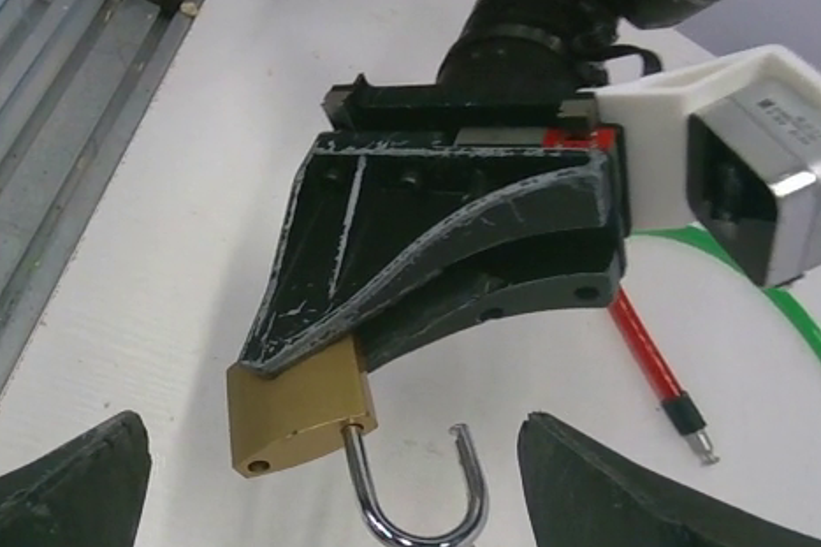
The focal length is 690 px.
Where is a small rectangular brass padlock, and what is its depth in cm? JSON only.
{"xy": [290, 415], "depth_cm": 20.8}
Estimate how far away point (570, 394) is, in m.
0.417
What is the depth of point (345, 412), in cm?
20.3
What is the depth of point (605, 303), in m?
0.231
